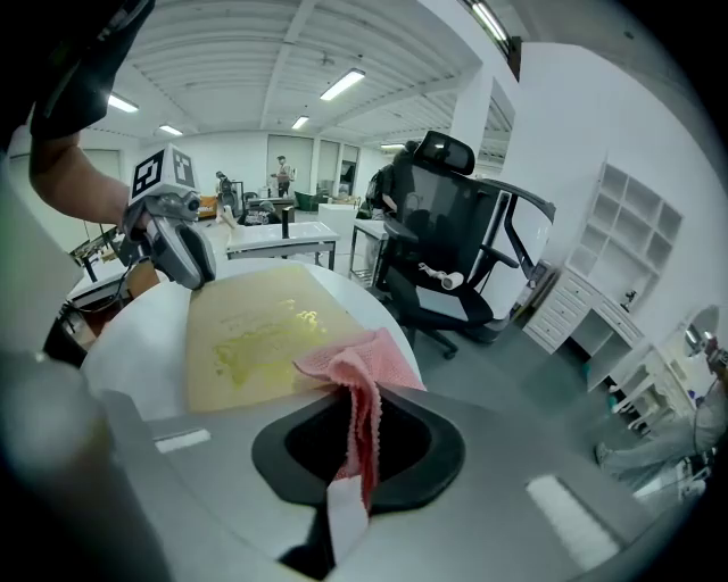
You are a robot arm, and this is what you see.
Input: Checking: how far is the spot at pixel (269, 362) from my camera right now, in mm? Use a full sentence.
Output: The range from the camera to the spot at pixel (269, 362) is 121 mm.
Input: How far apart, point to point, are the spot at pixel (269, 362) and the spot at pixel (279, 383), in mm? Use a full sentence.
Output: The estimated distance from the spot at pixel (279, 383) to the spot at pixel (269, 362) is 21 mm.
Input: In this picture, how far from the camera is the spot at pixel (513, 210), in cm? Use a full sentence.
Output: The spot at pixel (513, 210) lies at roughly 76 cm from the camera.
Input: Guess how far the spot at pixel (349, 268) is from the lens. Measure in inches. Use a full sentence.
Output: The spot at pixel (349, 268) sits 77 in from the camera.
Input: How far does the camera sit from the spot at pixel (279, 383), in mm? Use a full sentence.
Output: The estimated depth of the spot at pixel (279, 383) from the camera is 110 mm.
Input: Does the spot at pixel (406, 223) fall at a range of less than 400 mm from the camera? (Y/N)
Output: N.
